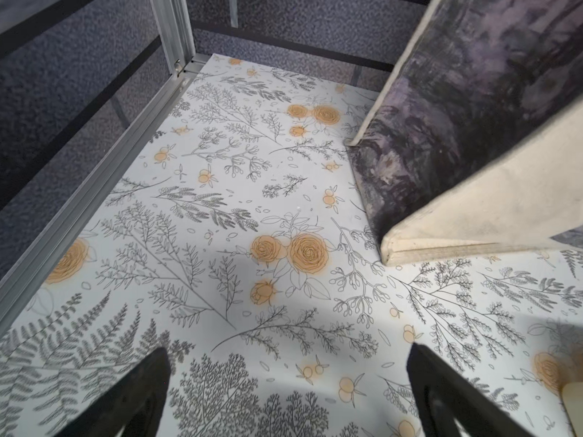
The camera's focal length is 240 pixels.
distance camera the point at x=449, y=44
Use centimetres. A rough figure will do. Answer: 19
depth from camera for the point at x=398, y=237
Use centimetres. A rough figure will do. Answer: 23
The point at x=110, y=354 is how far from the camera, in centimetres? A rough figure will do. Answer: 18
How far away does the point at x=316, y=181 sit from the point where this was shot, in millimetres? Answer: 284
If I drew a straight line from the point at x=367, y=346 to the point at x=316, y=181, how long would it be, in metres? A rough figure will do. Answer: 0.16
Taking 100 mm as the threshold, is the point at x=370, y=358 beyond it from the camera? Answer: yes
